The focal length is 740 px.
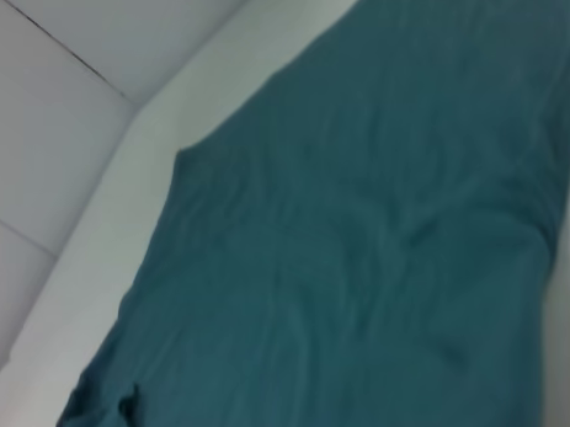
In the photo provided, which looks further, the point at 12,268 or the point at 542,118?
the point at 12,268

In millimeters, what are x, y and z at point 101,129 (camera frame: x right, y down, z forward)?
(-347, -159, 1404)

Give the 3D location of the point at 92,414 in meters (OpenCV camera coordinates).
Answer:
(-0.164, 0.171, 0.637)

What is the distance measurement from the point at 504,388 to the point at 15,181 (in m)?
1.083

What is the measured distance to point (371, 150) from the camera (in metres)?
0.529

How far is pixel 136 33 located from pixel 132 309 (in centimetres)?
75.0

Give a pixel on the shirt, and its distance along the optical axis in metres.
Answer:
[383, 266], 0.424 metres

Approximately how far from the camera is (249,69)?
968mm

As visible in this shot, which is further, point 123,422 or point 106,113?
point 106,113

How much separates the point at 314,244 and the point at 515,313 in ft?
0.659

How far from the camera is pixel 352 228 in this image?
0.480 meters

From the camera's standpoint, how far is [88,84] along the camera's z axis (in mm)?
1418

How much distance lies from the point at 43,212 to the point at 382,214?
921 millimetres

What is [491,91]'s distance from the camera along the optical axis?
0.453m

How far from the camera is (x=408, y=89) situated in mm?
546

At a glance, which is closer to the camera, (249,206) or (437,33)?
(437,33)

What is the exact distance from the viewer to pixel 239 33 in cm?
115.2

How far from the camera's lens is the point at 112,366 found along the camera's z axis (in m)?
0.674
